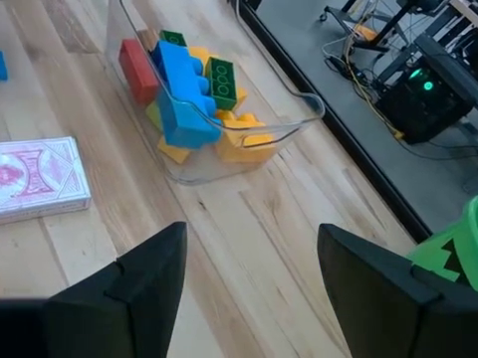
Along the approach axis only, how far from the fingertips to the big blue brick at (188, 130)? Measure in centimetres. Tell me briefly. Answer: About 22.0 cm along the axis.
In this image, how far are the gripper's fingertips from the green brick at (219, 69)? Measure in centimetres. Tell me briefly. Answer: About 32.8 cm straight-line.
What about the white-and-red card pack at (18, 180), within 10 cm of the jaw tips? True or false? Answer: False.
Which way is the big blue brick at (188, 130), left or right of the gripper jaws? Tell me briefly. Answer: The big blue brick at (188, 130)? left.
